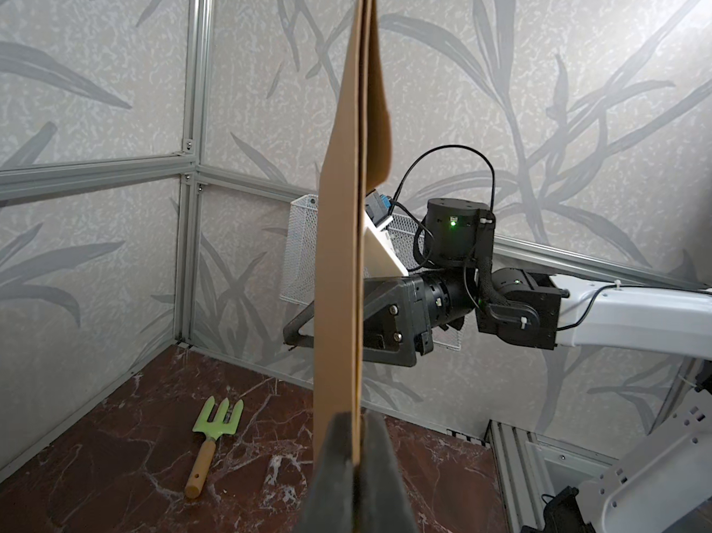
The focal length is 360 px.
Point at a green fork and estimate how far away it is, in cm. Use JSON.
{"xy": [217, 427], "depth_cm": 62.2}
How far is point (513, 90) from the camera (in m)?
0.64
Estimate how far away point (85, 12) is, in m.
0.51
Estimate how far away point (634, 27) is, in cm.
58.3
